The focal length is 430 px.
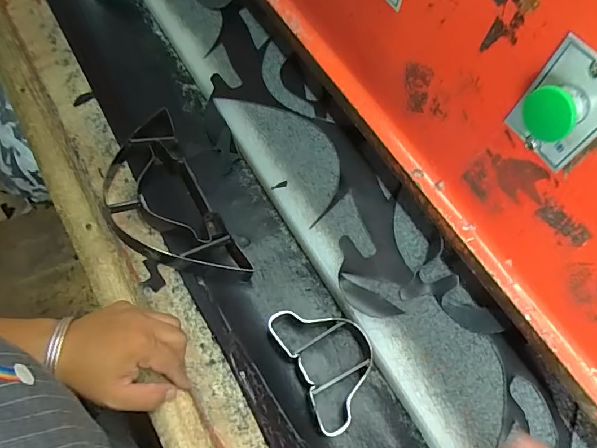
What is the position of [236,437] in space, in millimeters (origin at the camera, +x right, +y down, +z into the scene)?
(-62, 213, 431)

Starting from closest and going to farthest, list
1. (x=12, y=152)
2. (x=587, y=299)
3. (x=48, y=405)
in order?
(x=48, y=405) → (x=587, y=299) → (x=12, y=152)

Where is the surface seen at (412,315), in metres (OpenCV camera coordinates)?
(0.127, 0.102, 0.477)

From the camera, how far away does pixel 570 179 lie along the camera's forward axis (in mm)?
336

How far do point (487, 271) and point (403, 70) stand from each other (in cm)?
22.8

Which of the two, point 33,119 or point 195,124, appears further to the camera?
point 195,124

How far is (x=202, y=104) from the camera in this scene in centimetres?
60.6

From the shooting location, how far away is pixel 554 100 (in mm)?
292

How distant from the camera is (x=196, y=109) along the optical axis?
0.609 meters

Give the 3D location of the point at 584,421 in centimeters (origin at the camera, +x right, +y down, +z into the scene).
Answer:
(29.2, 20.1, 44.0)

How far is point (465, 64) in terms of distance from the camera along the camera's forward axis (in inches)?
14.78

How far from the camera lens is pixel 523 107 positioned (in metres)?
0.333

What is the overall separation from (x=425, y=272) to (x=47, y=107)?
0.511 meters

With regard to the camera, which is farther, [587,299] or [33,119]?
[33,119]

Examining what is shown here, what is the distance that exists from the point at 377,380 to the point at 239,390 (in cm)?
15.1

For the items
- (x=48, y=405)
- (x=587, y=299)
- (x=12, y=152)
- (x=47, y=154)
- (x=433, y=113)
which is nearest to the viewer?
(x=48, y=405)

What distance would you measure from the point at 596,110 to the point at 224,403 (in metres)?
0.412

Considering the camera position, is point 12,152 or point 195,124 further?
point 12,152

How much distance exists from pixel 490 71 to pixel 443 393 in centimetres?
31.5

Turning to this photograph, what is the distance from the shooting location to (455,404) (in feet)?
1.451

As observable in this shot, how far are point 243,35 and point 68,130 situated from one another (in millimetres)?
276

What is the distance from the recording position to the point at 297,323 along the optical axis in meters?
0.487

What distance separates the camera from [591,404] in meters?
0.398
